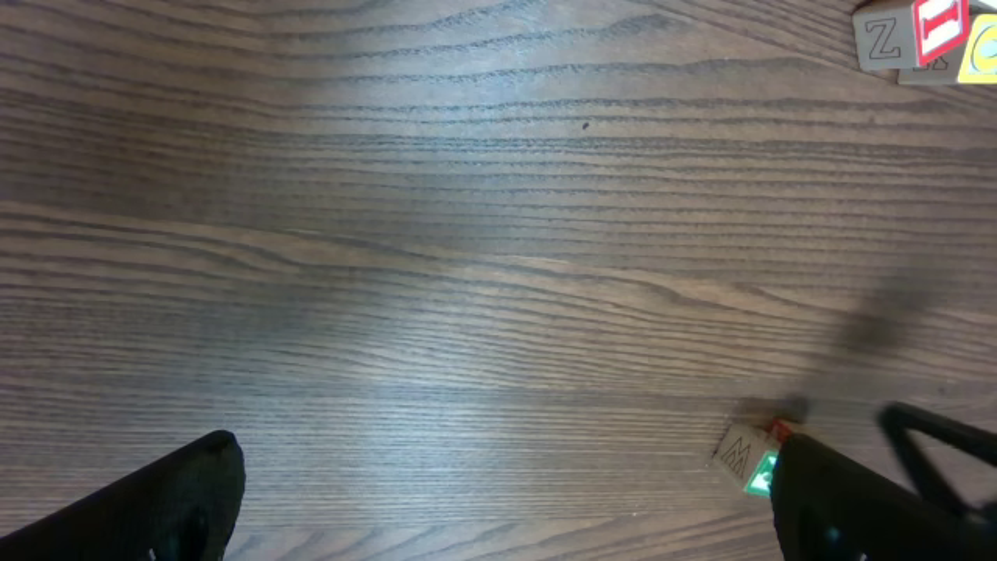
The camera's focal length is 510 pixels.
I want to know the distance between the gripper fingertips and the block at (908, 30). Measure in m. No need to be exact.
Roughly 0.27 meters.
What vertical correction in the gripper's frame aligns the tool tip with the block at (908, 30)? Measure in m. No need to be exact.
Up by 0.07 meters.
